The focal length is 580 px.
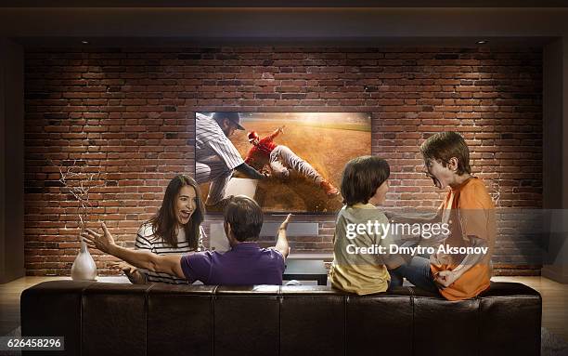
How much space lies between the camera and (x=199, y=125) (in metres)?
5.57

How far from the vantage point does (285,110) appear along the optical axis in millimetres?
5570

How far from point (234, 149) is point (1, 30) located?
7.50 feet

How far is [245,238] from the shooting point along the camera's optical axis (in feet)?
6.35

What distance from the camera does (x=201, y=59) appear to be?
5602 millimetres

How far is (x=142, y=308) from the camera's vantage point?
1.72 meters

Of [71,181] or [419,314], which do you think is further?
[71,181]

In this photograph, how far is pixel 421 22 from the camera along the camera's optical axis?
4980 mm

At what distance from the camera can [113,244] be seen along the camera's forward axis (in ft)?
5.92

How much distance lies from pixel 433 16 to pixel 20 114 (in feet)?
12.7

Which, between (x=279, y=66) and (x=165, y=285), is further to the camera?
(x=279, y=66)

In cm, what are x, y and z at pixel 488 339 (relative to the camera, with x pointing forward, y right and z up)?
(168, 60, -47)

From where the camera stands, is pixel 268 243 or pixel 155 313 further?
pixel 268 243

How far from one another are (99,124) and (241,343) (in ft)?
14.3

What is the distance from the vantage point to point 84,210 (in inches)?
219

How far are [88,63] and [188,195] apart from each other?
12.3 ft

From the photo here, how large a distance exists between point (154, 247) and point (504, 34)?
392cm

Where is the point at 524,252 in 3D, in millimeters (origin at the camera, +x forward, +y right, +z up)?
(5617, 2348, -724)

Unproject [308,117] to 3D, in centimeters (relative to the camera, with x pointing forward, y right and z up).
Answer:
(555, 24, 58)

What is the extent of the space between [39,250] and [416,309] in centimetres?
477

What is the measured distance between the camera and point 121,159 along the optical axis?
5590 mm
